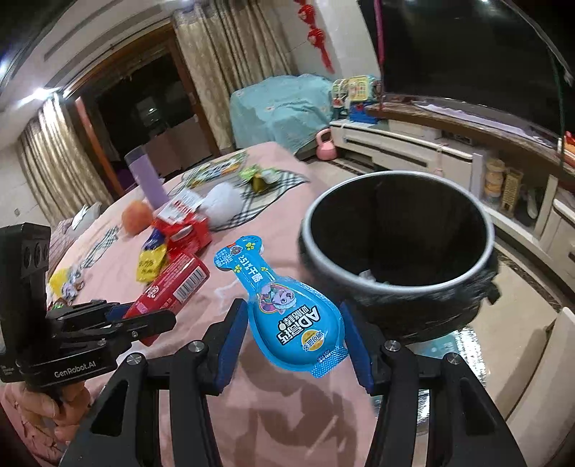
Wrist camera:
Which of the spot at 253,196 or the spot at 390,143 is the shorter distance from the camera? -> spot at 253,196
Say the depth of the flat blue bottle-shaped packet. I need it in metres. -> 0.109
